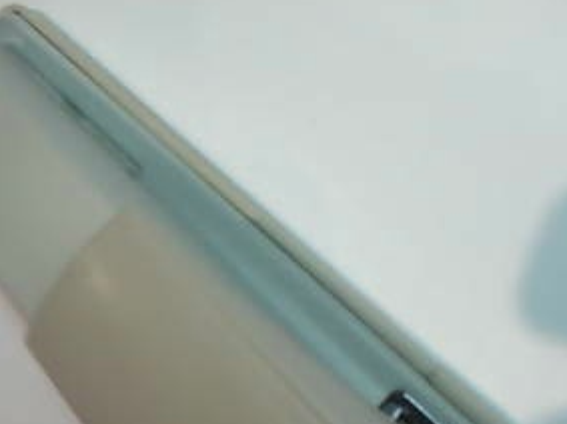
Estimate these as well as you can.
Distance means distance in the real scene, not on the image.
Any idea how far the point at x=161, y=259 is from the point at x=343, y=173?
=> ~46 millimetres
Give the depth of the point at x=481, y=115 relative to the camera.
=> ~152 millimetres
does the point at x=75, y=31 sit further than 100 millimetres away from the lens
=> Yes
